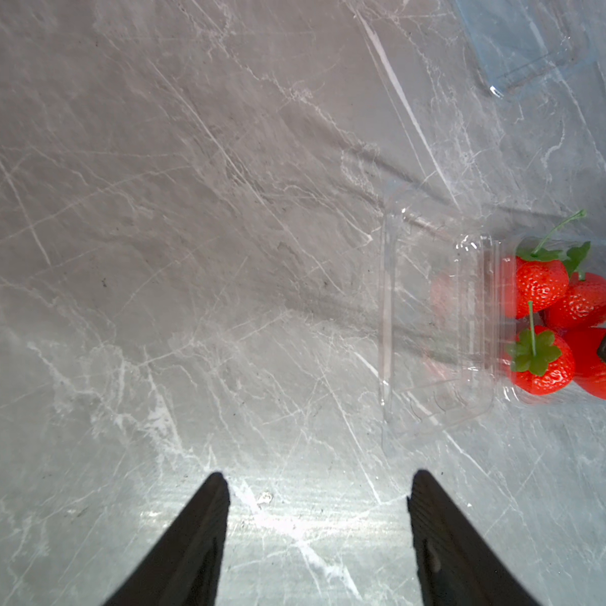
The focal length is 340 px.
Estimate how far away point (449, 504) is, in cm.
8.0
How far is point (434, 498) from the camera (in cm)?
8.2
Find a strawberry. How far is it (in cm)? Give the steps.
Location: (586, 306)
Opposite edges: (566, 329), (604, 278)
Size in pixels = √((604 − 566)² + (329 − 278)²) = 64 px
Real size ≈ 4.1 cm
Depth = focal length × real size ÷ size in pixels = 340 × 4.1 ÷ 64 = 21.8 cm
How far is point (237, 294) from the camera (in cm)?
18.9
